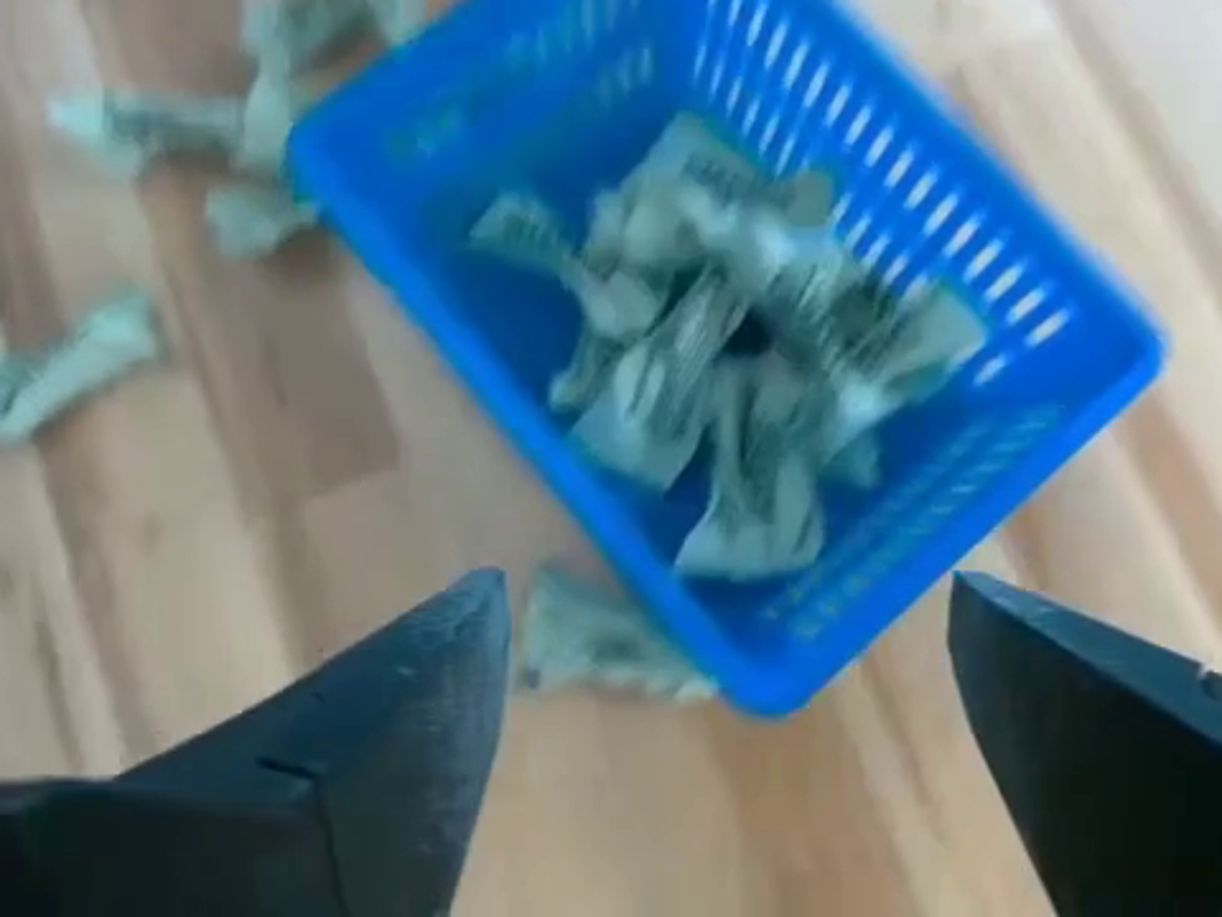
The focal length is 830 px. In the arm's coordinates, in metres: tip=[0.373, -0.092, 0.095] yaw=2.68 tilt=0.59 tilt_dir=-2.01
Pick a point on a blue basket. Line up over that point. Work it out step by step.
Blue basket: pixel (528, 100)
Where the gripper would land: (724, 618)
Error right in the picture ≈ -0.044 m
Error up in the picture ≈ 0.124 m
Picture right, in the arm's axes = (cos(yaw), sin(yaw)) = (cos(2.68), sin(2.68)) = (-0.895, 0.445)
Picture up, in the arm's axes = (-sin(yaw), cos(yaw)) = (-0.445, -0.895)
Move = error right × picture right + error up × picture up = -0.044 × (-0.895, 0.445) + 0.124 × (-0.445, -0.895) = (-0.016, -0.131) m
Target = tip + move = (0.373, -0.092) + (-0.016, -0.131) = (0.357, -0.223) m
Length of the move = √((-0.016)² + (-0.131)²) = 0.132 m
Lined up before the move (within 0.02 m)? 0.132 ≥ 0.02, so no
